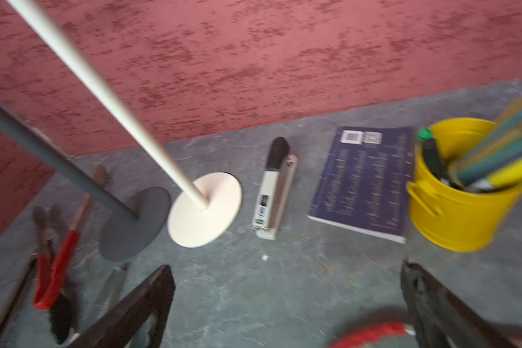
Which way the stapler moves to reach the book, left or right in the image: right.
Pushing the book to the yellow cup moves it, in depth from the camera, closer
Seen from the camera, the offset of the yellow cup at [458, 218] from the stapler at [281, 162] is 18.0 centimeters to the right, 4.4 centimeters down and 14.4 centimeters back.
